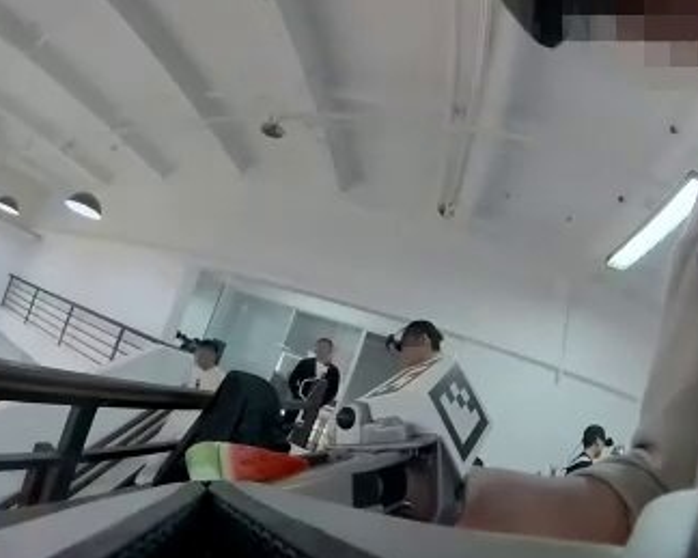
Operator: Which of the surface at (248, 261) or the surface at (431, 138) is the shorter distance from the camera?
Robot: The surface at (431, 138).
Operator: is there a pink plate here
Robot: No.
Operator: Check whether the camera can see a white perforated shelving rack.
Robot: No.
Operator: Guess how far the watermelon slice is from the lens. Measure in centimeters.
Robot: 15 cm.
